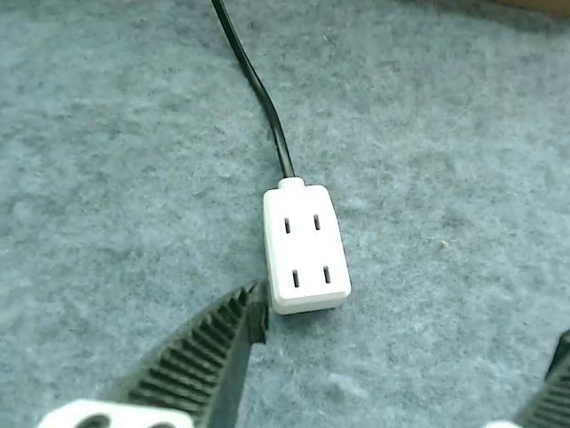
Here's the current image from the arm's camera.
Tell me the distance from the camera to the lone socket at (304, 250). Reply in plain English. It's roughly 156 millimetres from the lens.
Tell me the distance from the camera to the point at (193, 77). Reply in plain English. It's roughly 216 millimetres from the lens.
Tell me the distance from the camera to the point at (348, 61). Reply in plain English. It's roughly 227 millimetres from the lens.
Tell me the distance from the camera to the point at (129, 327). Reply in plain English. It's roughly 159 millimetres from the lens.
Tell me the distance from the camera to the point at (344, 367). Reply in plain English. It's roughly 157 millimetres from the lens.
Tell me the distance from the camera to the point at (451, 385). Reply in plain English. It's roughly 156 millimetres from the lens.
